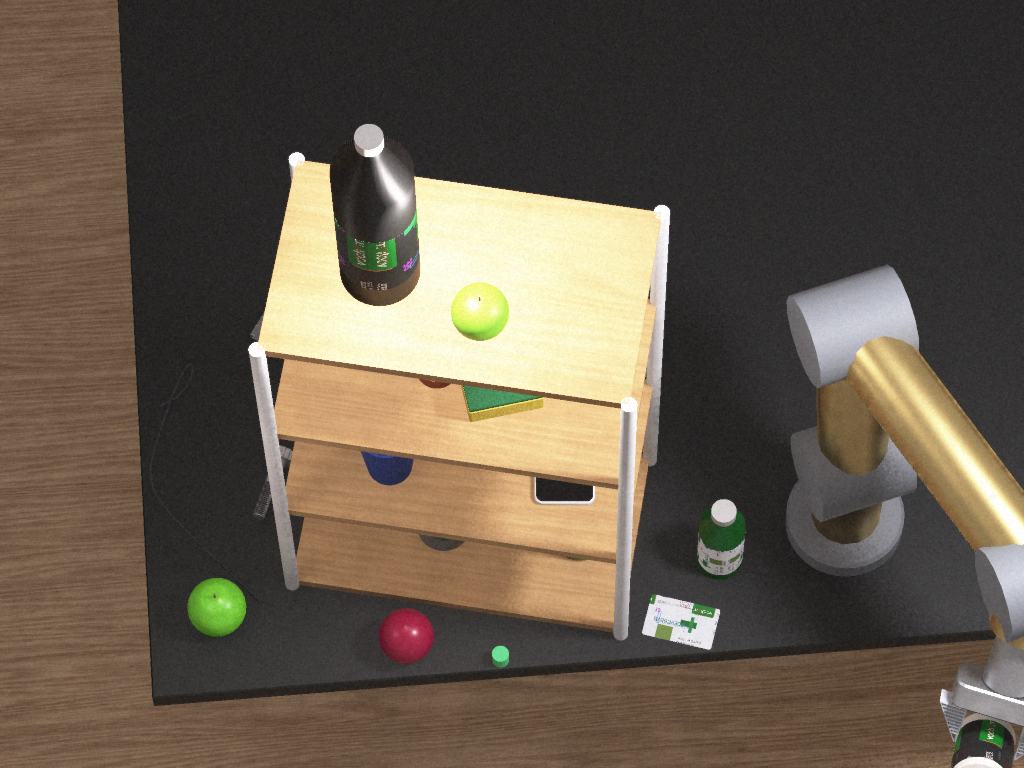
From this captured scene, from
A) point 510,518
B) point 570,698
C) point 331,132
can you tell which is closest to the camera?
point 510,518

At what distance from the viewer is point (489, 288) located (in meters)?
4.61

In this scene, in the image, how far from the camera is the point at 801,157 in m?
5.50

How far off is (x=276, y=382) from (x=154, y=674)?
1.349ft

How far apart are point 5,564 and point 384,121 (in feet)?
2.98

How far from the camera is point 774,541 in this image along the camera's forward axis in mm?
5284

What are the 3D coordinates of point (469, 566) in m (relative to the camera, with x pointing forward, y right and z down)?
(5.260, -0.052, 0.222)

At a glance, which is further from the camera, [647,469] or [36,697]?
[36,697]

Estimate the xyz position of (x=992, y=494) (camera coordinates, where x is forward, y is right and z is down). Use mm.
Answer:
(4781, 532, 122)

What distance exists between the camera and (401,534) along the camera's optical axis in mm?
5278

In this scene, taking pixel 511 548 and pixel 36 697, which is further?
pixel 36 697

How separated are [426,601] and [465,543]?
0.288 ft

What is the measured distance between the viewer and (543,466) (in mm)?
4828

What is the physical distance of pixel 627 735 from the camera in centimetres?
585.8

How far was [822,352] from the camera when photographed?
15.845 ft

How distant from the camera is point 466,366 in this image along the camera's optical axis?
182.45 inches

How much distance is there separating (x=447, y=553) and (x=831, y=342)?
0.67 meters
